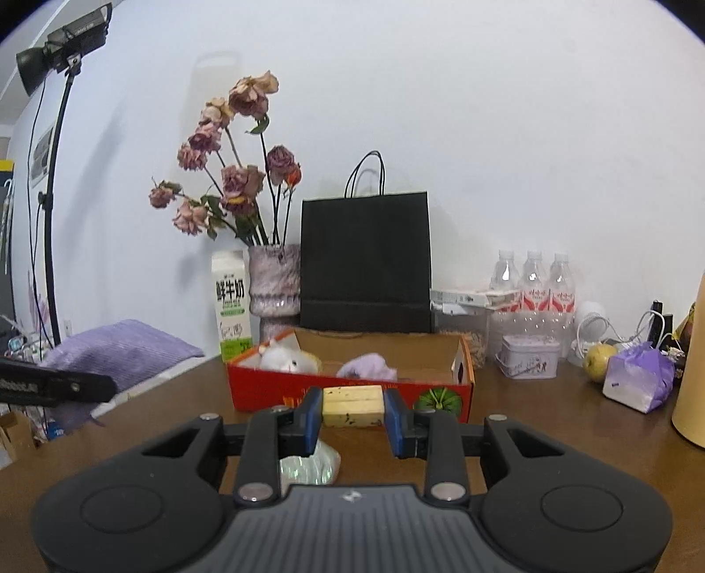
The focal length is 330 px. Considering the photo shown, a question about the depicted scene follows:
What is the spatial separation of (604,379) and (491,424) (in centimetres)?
53.4

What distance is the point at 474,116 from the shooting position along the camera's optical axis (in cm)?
58.4

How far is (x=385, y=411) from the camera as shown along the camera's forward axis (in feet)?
0.38

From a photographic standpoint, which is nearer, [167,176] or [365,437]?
[365,437]

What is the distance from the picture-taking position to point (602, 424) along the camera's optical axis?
33.6 cm

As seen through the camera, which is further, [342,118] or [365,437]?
[342,118]

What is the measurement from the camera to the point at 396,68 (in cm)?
60.2

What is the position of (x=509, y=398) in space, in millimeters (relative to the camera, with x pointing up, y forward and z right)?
(-125, 460, 244)

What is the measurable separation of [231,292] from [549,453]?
0.66 metres

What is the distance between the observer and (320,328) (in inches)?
25.60

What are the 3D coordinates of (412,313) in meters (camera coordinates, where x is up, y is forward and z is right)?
(0.008, 0.588, 0.107)

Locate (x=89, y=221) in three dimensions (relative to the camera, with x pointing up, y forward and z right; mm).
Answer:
(402, 981, -1093)

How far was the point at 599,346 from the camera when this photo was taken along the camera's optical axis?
0.46 meters

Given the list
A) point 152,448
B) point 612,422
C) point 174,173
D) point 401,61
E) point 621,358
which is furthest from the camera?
point 174,173

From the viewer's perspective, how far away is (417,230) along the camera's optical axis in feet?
1.82

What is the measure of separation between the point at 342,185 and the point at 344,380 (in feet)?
1.60

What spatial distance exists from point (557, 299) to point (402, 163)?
0.43 metres

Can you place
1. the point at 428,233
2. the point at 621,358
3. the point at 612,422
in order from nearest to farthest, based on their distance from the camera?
the point at 612,422
the point at 621,358
the point at 428,233

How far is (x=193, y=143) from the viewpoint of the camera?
0.48 metres

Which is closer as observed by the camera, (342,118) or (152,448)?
(152,448)

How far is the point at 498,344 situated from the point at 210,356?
76.3 centimetres

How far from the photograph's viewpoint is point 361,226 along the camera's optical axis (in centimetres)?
59.3

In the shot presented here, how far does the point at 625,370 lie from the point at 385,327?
1.433 ft
